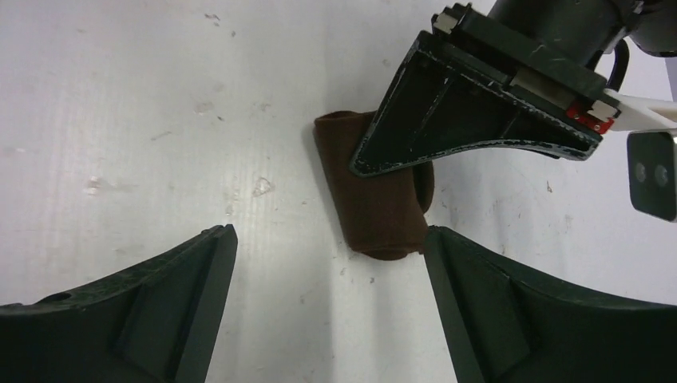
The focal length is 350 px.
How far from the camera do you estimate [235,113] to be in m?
0.21

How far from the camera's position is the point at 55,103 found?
177 millimetres

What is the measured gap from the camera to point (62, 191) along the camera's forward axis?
0.17 meters

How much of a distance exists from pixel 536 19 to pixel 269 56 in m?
0.16

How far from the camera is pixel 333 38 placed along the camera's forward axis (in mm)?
256

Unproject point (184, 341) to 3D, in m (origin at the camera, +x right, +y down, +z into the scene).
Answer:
(-0.044, 0.043, 0.099)

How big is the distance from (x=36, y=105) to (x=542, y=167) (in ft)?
1.26

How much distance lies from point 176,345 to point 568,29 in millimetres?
204

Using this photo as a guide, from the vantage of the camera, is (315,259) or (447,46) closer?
(447,46)

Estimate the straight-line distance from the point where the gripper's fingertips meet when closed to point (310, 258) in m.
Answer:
0.07

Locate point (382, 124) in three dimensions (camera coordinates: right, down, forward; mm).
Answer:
(26, -38, 197)

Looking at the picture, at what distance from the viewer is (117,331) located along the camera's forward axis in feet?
0.23

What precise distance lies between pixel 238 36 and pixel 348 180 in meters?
0.12

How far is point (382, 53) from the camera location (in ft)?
0.90

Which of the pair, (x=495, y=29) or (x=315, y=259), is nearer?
(x=495, y=29)

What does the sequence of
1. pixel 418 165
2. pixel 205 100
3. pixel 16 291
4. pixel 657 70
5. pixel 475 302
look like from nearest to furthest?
pixel 475 302, pixel 16 291, pixel 205 100, pixel 418 165, pixel 657 70

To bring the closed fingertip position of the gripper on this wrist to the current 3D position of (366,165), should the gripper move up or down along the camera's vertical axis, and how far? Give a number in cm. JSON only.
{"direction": "up", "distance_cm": 3.4}

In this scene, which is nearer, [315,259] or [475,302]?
[475,302]

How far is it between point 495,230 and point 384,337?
0.13 meters

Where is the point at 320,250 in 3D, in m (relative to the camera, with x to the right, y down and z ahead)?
(-0.010, 0.038, 0.222)

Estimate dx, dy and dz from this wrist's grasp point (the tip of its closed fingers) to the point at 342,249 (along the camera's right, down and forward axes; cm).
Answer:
(0.8, 2.0, 7.9)

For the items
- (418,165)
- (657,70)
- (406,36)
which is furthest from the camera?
(657,70)

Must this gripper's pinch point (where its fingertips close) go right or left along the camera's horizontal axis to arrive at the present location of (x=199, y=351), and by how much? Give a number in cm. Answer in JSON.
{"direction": "left", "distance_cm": 4.1}

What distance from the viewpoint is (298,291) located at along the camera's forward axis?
0.21 meters

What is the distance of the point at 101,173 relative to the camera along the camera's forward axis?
0.18m

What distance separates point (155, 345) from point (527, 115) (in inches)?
7.06

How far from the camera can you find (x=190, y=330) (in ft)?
0.34
